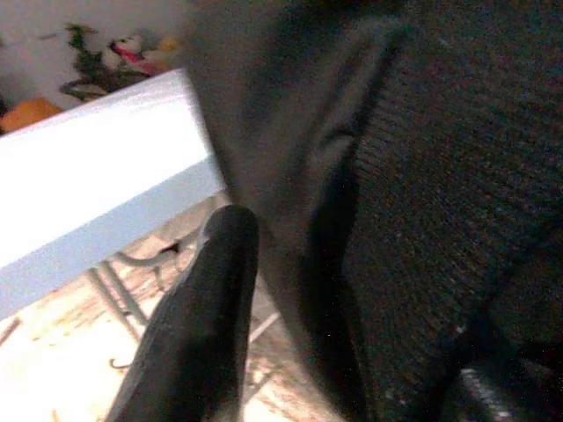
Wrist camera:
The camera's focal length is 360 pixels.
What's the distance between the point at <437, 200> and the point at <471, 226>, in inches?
0.3 inches
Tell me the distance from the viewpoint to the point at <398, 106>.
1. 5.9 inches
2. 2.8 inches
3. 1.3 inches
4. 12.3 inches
2
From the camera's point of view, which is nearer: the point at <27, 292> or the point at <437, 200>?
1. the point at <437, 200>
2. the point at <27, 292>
1
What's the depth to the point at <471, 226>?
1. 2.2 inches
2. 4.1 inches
1
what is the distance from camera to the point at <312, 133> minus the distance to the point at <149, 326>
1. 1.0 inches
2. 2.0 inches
1
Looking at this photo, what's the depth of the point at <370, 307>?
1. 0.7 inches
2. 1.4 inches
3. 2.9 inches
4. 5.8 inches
3
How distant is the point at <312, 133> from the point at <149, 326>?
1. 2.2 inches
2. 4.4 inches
1
